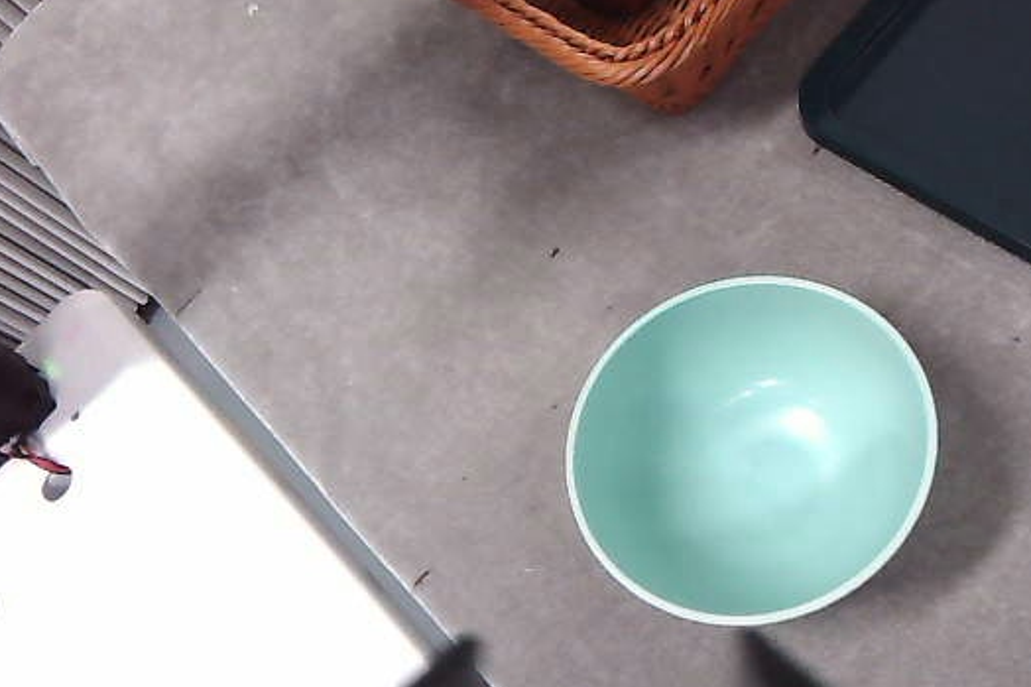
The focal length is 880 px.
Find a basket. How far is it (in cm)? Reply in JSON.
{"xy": [664, 56], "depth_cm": 34.5}
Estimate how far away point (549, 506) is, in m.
0.364
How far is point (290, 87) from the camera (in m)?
0.509
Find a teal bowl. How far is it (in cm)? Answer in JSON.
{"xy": [752, 441], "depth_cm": 34.4}
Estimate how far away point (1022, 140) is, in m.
0.345
